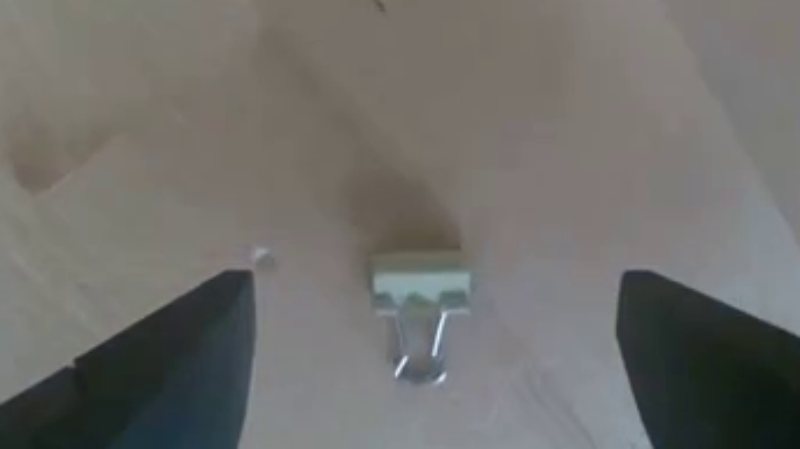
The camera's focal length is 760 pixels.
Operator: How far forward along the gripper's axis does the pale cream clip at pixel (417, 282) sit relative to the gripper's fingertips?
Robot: 0.010 m
